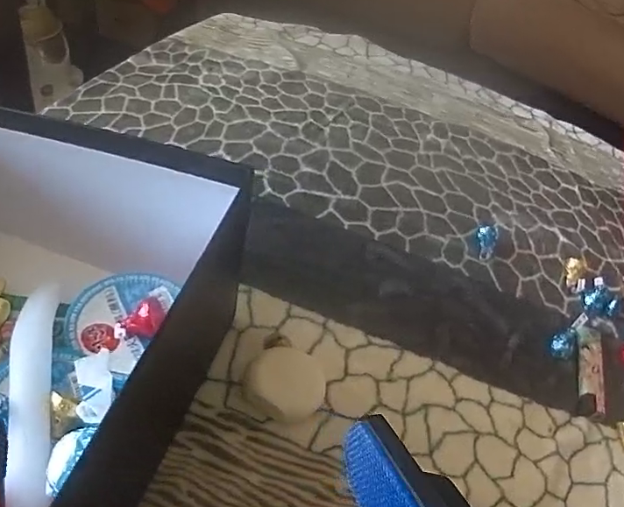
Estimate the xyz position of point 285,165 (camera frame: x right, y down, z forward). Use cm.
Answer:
(-2.2, -7.8, 47.3)

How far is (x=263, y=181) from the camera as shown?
1.480ft

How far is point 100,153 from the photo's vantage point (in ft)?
0.921

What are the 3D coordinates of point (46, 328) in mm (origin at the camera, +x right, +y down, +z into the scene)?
(-134, 39, 249)

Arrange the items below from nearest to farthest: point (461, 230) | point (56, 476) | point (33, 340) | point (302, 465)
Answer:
point (56, 476) < point (33, 340) < point (302, 465) < point (461, 230)

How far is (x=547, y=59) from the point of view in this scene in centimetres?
102.4

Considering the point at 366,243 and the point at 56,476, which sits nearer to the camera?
the point at 56,476

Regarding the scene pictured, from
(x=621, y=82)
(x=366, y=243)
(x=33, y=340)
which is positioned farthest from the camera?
(x=621, y=82)

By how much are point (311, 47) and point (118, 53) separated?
3.355ft

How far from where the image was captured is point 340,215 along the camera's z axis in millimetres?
438

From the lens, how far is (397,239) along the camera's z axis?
0.429m

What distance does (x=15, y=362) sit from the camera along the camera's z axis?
8.93 inches

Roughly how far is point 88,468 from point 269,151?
1.214ft

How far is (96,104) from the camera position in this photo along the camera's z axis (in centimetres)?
50.1

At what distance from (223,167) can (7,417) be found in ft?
0.536

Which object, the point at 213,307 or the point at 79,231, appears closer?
the point at 213,307

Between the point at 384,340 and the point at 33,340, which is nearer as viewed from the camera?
the point at 33,340

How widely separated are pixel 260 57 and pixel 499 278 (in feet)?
1.271

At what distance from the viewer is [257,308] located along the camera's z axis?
13.94 inches

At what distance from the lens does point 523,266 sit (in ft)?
1.435

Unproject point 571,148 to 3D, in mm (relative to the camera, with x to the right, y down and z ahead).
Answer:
(332, -129, 613)

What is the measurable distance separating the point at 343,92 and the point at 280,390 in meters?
0.395

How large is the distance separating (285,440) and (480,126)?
448 mm
